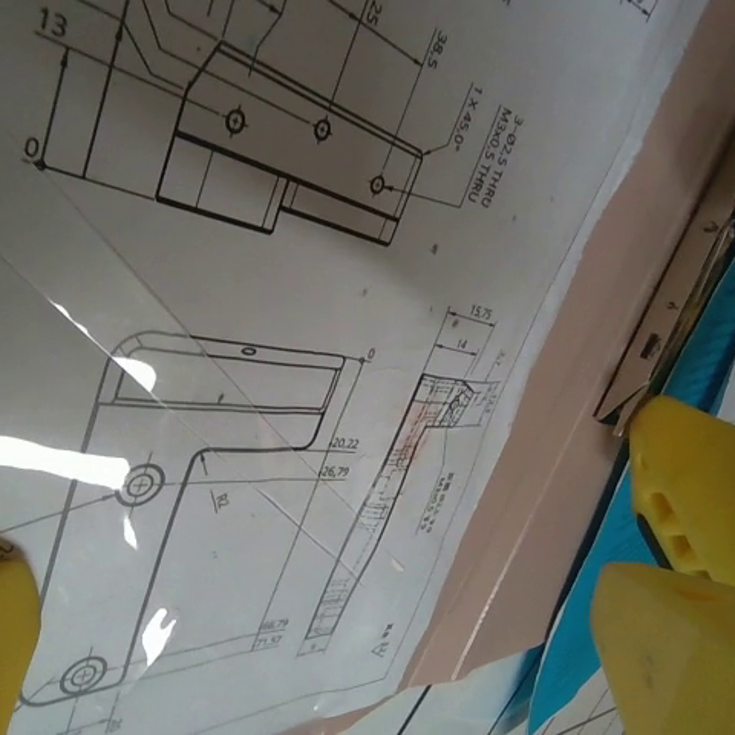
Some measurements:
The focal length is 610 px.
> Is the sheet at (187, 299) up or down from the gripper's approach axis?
up
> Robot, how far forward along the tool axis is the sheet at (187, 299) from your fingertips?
13 millimeters
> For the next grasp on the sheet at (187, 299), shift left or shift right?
left
